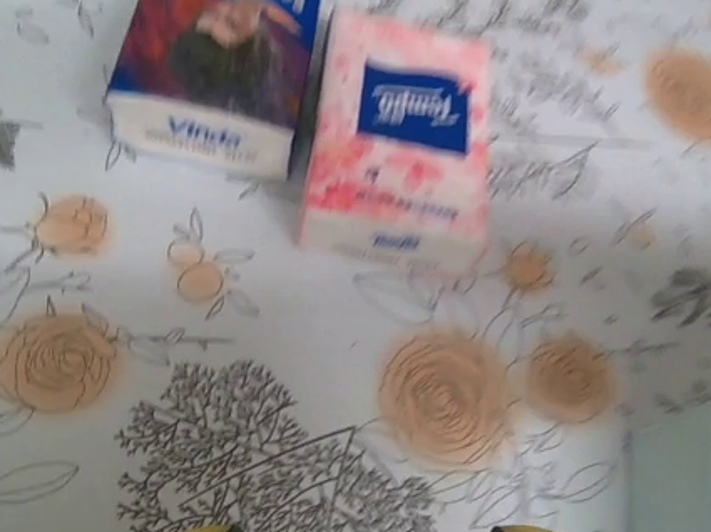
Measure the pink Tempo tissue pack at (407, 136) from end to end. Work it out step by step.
Physical size ~ 7.4 cm
Edge pixels: (388, 262), (424, 29)
Apparent size = sqrt((424 - 388)**2 + (262 - 29)**2) = 236 px
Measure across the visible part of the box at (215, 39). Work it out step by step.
Physical size ~ 4.9 cm
Edge pixels: (133, 21), (307, 60)
Apparent size = sqrt((307 - 133)**2 + (60 - 21)**2) = 178 px
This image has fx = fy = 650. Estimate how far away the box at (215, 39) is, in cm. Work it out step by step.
Distance from the camera = focal length * physical size / apparent size = 650 * 4.9 / 178 = 17.9 cm
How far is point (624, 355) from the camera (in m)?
0.210
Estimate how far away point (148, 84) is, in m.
0.173
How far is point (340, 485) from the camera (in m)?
0.174
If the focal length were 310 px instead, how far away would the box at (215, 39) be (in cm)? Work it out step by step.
Distance from the camera = focal length * physical size / apparent size = 310 * 4.9 / 178 = 8.5 cm
